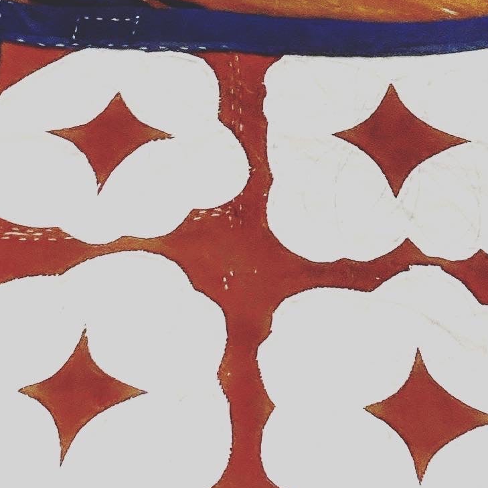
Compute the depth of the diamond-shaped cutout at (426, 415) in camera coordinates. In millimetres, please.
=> 985 millimetres
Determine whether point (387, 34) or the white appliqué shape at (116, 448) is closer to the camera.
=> The white appliqué shape at (116, 448)
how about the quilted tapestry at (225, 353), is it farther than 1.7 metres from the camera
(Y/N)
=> N
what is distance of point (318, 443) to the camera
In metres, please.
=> 0.964 metres
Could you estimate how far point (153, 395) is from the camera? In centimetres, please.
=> 97.9 centimetres
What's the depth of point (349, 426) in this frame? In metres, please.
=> 0.974 metres
